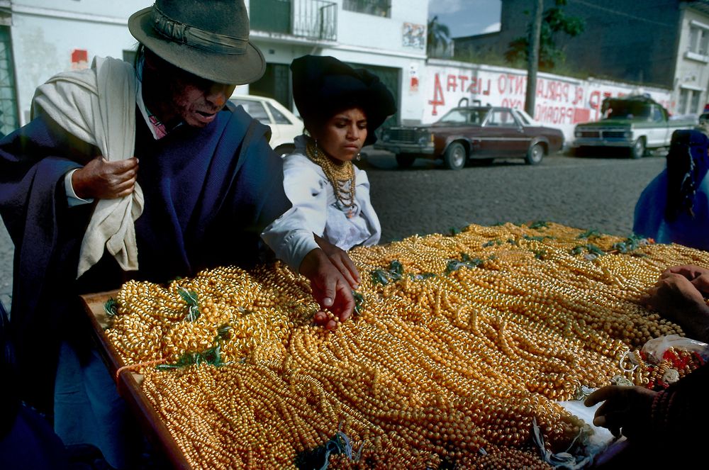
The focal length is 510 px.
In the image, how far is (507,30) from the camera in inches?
1342

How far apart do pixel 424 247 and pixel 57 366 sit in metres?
1.84

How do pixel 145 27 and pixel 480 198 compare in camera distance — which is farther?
pixel 480 198

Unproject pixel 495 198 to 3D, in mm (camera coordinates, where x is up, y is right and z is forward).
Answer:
(669, 2566, 9297)

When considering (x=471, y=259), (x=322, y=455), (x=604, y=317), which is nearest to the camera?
(x=322, y=455)

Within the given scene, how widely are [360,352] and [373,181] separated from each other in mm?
9767

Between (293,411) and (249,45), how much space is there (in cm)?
134

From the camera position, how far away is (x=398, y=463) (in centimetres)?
120

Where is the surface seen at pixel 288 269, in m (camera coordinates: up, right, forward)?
(-0.14, -0.28, 2.18)

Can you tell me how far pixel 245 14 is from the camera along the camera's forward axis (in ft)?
6.02

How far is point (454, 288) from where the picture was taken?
214cm

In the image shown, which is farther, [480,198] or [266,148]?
[480,198]

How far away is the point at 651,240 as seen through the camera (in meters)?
3.16

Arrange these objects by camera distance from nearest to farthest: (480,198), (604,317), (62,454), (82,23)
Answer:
(62,454) → (604,317) → (480,198) → (82,23)

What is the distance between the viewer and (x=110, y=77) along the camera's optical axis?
1834mm

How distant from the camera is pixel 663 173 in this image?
3609 mm

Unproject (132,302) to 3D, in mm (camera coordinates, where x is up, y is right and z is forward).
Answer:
(-232, -763, 1766)

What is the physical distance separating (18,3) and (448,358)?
13934mm

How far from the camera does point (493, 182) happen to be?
11.3 m

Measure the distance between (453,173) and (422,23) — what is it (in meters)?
9.43

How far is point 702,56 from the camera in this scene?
3178cm

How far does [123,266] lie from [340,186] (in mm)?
1106

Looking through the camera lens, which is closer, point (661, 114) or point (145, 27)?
point (145, 27)
